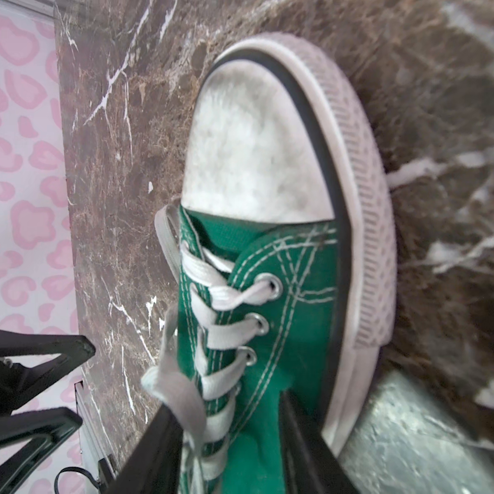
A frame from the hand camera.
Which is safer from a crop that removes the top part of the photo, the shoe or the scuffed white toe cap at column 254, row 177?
The shoe.
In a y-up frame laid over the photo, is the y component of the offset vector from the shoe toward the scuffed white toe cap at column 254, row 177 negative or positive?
Positive.
